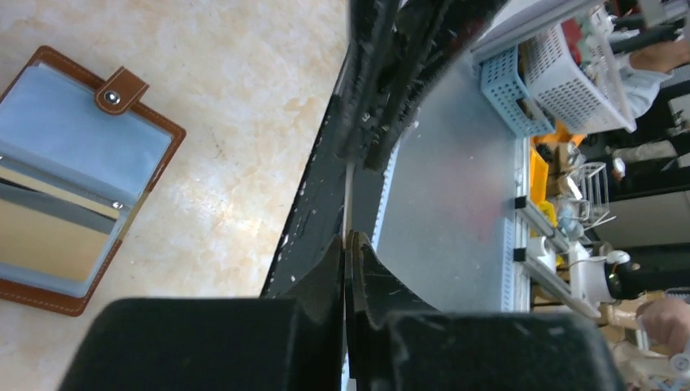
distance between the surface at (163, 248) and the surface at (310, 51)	297 mm
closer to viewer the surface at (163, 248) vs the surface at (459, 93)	the surface at (163, 248)
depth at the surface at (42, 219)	227 mm
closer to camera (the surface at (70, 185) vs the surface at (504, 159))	the surface at (70, 185)
